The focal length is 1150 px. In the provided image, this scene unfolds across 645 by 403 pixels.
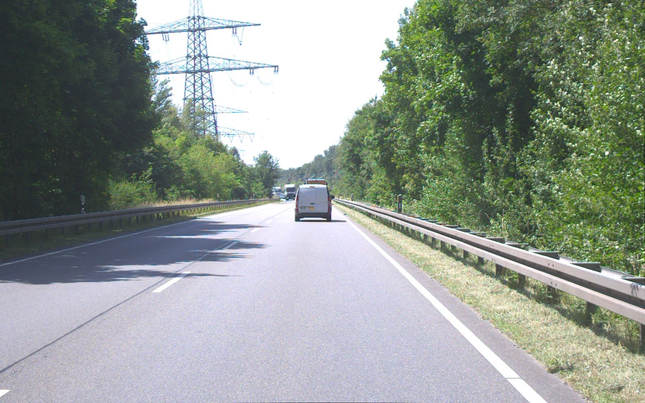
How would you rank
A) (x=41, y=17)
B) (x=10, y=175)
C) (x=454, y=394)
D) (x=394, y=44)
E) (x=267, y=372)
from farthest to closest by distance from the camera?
(x=394, y=44) → (x=10, y=175) → (x=41, y=17) → (x=267, y=372) → (x=454, y=394)

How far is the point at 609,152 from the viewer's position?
17270 millimetres

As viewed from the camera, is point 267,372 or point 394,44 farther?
point 394,44

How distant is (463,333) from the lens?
39.4 ft

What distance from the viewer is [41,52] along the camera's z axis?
2877 cm

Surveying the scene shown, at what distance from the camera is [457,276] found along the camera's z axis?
1881 centimetres

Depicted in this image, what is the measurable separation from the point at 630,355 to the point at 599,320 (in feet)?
6.82

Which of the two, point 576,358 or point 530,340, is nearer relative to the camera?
point 576,358

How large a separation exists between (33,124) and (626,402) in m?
30.9

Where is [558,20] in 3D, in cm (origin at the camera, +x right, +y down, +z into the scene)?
(517, -382, 2499)

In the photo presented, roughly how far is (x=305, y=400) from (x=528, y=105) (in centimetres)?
2613

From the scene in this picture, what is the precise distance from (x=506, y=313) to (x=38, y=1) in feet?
63.0

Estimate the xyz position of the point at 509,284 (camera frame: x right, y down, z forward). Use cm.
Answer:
(265, 122, 1620)

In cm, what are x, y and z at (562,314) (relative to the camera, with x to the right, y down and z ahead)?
(264, 127, 1257)

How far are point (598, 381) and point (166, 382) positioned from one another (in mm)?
3353

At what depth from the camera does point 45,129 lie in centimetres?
4239

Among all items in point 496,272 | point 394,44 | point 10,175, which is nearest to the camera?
point 496,272

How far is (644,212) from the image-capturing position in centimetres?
1504

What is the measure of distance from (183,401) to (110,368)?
62.9 inches

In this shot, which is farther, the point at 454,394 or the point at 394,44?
the point at 394,44

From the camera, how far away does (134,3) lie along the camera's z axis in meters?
48.2

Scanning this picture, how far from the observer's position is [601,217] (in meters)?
18.1

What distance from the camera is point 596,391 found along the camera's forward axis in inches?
332
